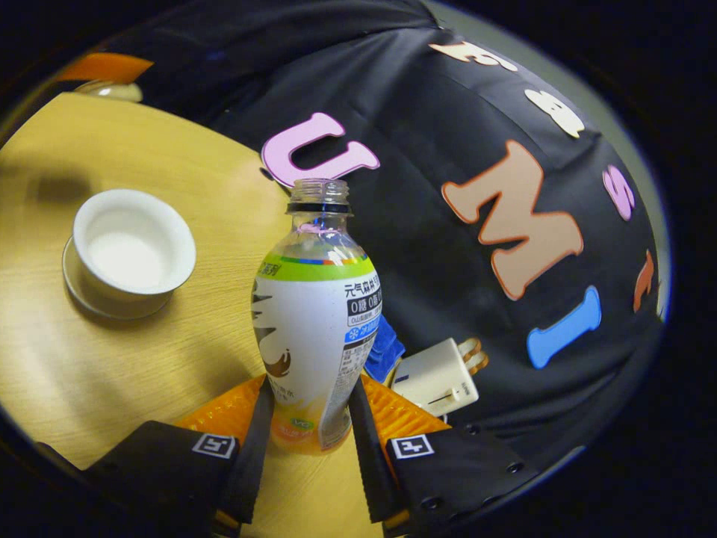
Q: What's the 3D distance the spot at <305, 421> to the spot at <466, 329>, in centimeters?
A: 60.2 centimeters.
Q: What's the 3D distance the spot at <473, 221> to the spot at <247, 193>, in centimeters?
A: 54.4 centimeters.
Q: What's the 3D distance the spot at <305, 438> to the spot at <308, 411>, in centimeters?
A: 3.5 centimeters.
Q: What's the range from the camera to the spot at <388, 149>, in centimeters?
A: 55.0 centimeters.
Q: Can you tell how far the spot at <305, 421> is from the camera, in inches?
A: 3.9 inches.
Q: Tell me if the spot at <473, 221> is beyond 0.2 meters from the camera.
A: Yes.
